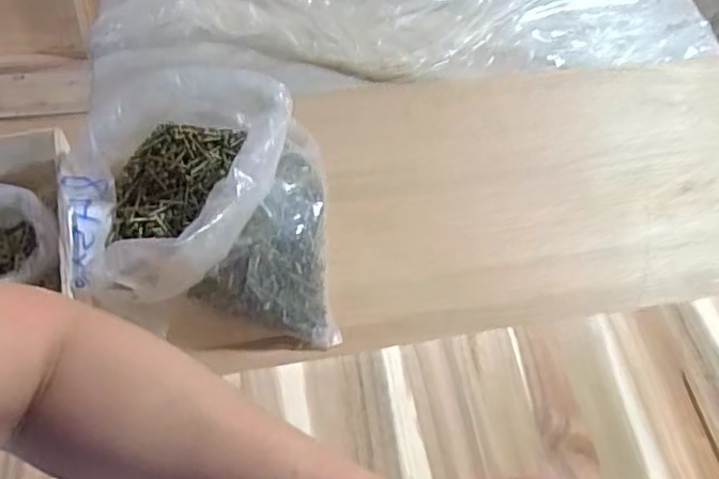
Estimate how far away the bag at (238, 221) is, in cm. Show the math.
Edge pixels: (58, 206), (325, 206)
Actual size ≈ 21.9 cm
Size in the image = 325 − 58 = 267 px
Focal length ≈ 650 px
Depth = focal length × actual size / size in the image = 650 × 21.9 / 267 = 53.3 cm
